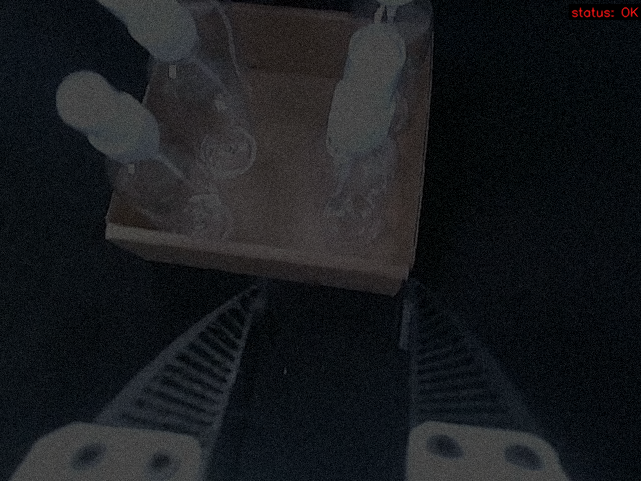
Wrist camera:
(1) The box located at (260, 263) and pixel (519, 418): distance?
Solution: approximately 16.0 cm
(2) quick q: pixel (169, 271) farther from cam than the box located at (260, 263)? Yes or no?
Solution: yes
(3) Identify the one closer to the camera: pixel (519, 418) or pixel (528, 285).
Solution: pixel (519, 418)
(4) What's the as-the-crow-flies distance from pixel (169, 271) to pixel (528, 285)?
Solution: approximately 20.8 cm
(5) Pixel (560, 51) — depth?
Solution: approximately 29.5 cm
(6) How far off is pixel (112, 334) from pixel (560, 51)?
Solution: approximately 33.0 cm
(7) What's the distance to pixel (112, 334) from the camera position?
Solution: approximately 26.8 cm
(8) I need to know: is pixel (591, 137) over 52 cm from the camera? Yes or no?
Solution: no
